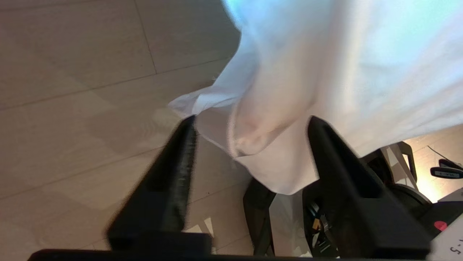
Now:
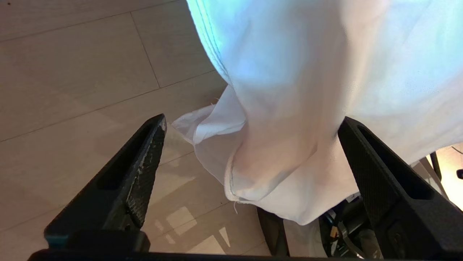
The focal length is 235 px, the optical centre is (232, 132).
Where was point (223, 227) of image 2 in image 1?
[209, 218]
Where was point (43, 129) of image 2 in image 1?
[36, 103]
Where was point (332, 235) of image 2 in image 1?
[315, 227]
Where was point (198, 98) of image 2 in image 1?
[193, 88]
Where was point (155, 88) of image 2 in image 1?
[152, 73]
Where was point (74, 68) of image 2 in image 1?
[72, 45]
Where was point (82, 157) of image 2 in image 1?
[73, 136]
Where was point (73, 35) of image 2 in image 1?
[74, 13]
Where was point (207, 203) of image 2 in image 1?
[195, 192]
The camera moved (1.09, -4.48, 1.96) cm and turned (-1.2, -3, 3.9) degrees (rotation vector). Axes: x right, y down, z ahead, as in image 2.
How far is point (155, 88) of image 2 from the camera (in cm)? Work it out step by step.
In image 1: (152, 73)
Lens distortion: small
Without the rotation = (152, 73) rotated by (1.2, 3, -3.9) degrees = (161, 74)
Parallax in y = 74 − 88 = -14 px
Pixels from centre = 74 − 132 = -58 px
Depth = (focal length × move down − pixels from centre × move ahead) ÷ parallax = (235 × (-4.48) − (-58) × 1.96) ÷ (-14) = (-1052.8 − (-113.68)) ÷ (-14) = -939.12 ÷ (-14) = 67.1 cm
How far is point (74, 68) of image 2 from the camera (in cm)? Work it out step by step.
In image 1: (72, 45)
Lens distortion: small
Without the rotation = (72, 45) rotated by (1.2, 3, -3.9) degrees = (83, 53)
Parallax in y = 53 − 68 = -15 px
Pixels from centre = 53 − 132 = -79 px
Depth = (focal length × move down − pixels from centre × move ahead) ÷ parallax = (235 × (-4.48) − (-79) × 1.96) ÷ (-15) = (-1052.8 − (-154.84)) ÷ (-15) = -897.96 ÷ (-15) = 59.9 cm
